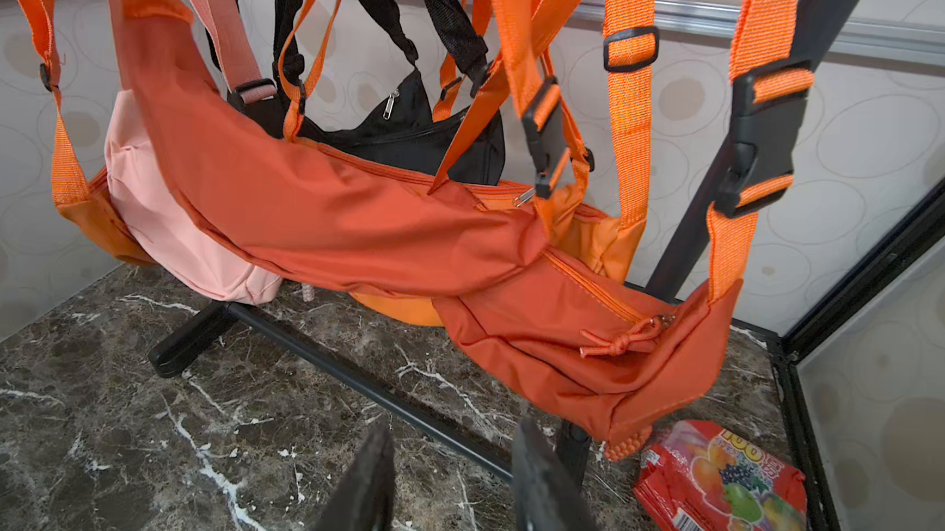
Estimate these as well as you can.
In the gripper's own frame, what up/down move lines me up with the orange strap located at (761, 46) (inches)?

The TCP, moving up or down in the gripper's frame to center on the orange strap located at (761, 46), needs to go 3.3 inches up.

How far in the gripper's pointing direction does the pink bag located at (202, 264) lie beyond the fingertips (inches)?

10.4 inches in the pointing direction.

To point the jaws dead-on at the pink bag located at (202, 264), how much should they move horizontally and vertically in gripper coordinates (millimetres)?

The alignment correction needed for the pink bag located at (202, 264) in gripper coordinates is 266 millimetres left and 111 millimetres down.

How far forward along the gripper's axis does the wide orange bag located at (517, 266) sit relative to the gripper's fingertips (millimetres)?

The wide orange bag located at (517, 266) is 181 millimetres ahead.

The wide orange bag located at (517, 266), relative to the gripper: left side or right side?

That's right.

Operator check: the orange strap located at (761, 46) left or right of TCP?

My answer: right.

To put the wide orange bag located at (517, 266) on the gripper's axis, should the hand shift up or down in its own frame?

In the gripper frame, pointing straight at the wide orange bag located at (517, 266) requires the gripper to move down.

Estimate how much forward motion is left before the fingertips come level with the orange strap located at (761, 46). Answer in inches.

4.4 inches from the fingertips.

